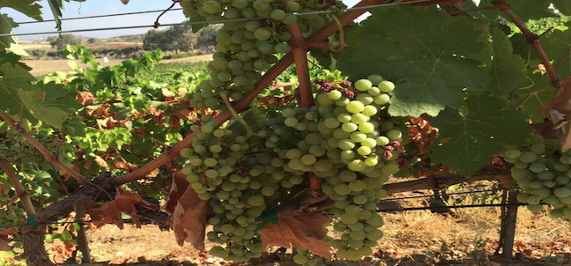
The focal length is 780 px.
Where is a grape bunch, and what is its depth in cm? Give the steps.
Position in the image: (349, 156)
Edges: (342, 84), (358, 258)
Size in the image = √((358 − 342)² + (258 − 84)²) = 175 px
Actual size ≈ 17.7 cm
Distance = focal length × actual size ÷ size in the image = 780 × 17.7 ÷ 175 = 78.9 cm
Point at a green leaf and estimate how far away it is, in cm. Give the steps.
Position in the image: (417, 58)
Edges: (346, 48), (487, 74)
Size in the image = √((487 − 346)² + (74 − 48)²) = 143 px
Actual size ≈ 14.7 cm
Distance = focal length × actual size ÷ size in the image = 780 × 14.7 ÷ 143 = 80.2 cm
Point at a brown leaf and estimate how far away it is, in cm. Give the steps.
Position in the image: (299, 233)
Edges: (259, 232), (325, 235)
Size in the image = √((325 − 259)² + (235 − 232)²) = 66 px
Actual size ≈ 7.9 cm
Distance = focal length × actual size ÷ size in the image = 780 × 7.9 ÷ 66 = 93.4 cm
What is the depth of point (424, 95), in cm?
77.3
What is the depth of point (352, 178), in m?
0.80
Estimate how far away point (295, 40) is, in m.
0.80
